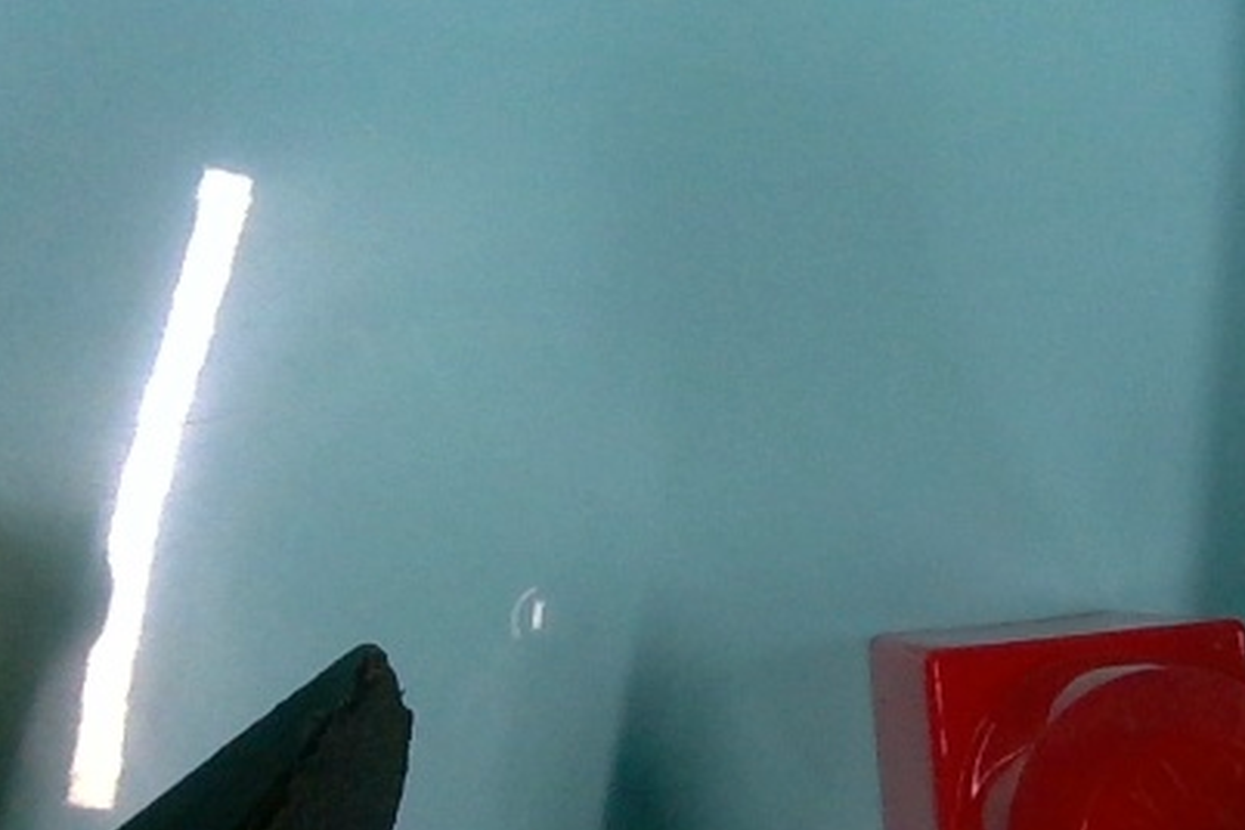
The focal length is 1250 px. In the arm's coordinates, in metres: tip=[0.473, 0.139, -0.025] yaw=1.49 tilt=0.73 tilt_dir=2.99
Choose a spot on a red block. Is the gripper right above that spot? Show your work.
Red block: pixel (1100, 800)
Spot straight below the gripper: (871, 720)
Gap right in the picture ≈ 0.013 m
Gap up in the picture ≈ -0.005 m
Picture right, in the arm's axes = (cos(yaw), sin(yaw)) = (cos(1.49), sin(1.49)) = (0.081, 0.997)
Picture up, in the arm's axes = (-sin(yaw), cos(yaw)) = (-0.997, 0.081)
Move = gap right × picture right + gap up × picture up = 0.013 × (0.081, 0.997) + (-0.005) × (-0.997, 0.081) = (0.006, 0.013) m
New position = tip + move = (0.473, 0.139) + (0.006, 0.013) = (0.479, 0.152) m
Distance to move = √(0.006² + 0.013²) = 0.014 m
Lined up (within 0.02 m)? 0.014 < 0.02, so yes
